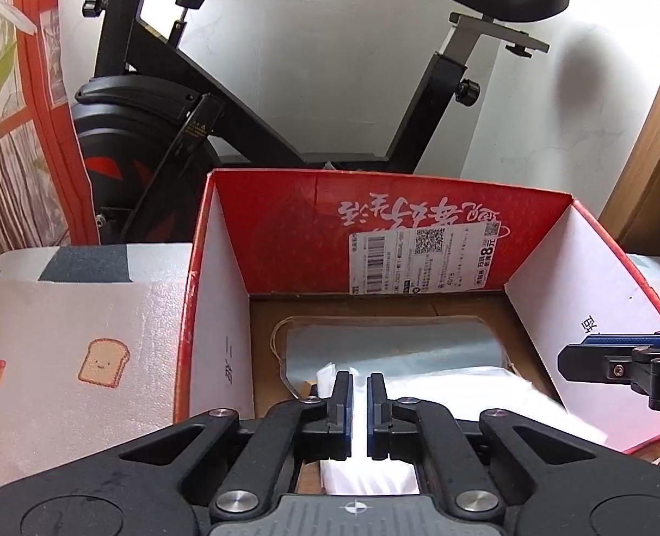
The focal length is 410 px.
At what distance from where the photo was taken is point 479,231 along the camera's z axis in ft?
1.07

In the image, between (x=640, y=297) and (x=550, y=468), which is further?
(x=640, y=297)

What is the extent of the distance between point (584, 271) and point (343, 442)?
0.944 feet

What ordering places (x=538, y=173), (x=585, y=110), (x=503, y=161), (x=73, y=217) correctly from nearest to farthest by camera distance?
1. (x=73, y=217)
2. (x=585, y=110)
3. (x=538, y=173)
4. (x=503, y=161)

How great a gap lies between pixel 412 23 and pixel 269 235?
0.82m

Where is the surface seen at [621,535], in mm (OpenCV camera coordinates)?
(44, 41, 40)

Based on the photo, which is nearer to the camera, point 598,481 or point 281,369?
point 598,481

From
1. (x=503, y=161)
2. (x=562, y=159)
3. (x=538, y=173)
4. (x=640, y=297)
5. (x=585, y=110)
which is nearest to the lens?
(x=640, y=297)

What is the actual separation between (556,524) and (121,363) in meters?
0.32

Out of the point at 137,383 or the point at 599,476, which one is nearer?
the point at 599,476

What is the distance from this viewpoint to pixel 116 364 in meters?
0.29

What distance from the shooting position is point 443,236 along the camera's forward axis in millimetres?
324

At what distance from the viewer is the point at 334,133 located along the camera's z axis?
102.3 centimetres

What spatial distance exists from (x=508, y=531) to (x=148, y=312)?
0.34 m

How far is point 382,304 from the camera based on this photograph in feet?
1.16

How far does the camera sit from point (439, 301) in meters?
0.36

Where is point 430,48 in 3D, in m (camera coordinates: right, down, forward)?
(0.240, -0.549, 0.885)

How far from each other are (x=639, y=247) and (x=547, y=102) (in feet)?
1.21

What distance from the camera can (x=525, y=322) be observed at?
33.8cm

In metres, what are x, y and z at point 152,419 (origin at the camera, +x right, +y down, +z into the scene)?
(-0.130, 0.107, 0.260)

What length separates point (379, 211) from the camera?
30.2 cm

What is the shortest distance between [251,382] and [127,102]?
0.59m

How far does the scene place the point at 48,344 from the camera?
0.29m
